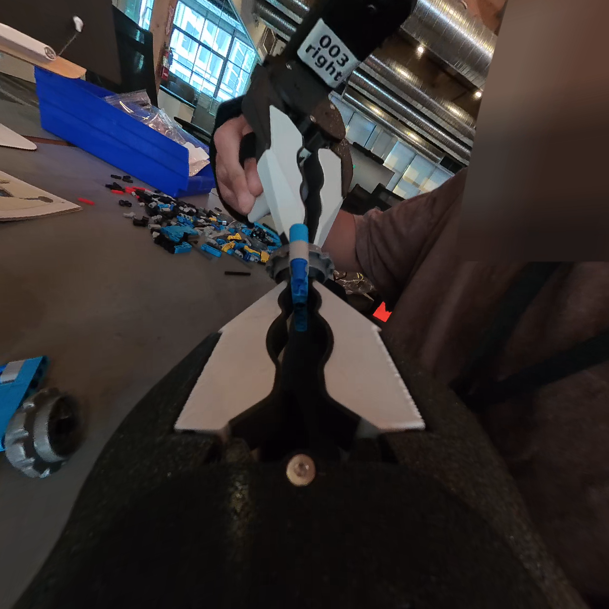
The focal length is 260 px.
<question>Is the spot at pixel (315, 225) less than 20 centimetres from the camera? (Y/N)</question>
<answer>Y</answer>
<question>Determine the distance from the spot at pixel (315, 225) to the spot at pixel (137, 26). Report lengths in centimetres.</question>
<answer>~200.3 centimetres</answer>
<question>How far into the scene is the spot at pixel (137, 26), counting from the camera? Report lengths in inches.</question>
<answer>~51.9 inches</answer>
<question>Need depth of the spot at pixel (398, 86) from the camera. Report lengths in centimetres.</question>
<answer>~449.4 centimetres</answer>
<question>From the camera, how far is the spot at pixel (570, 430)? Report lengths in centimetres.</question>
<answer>~19.0 centimetres</answer>
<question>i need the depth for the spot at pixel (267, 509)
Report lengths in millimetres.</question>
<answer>~46 millimetres</answer>
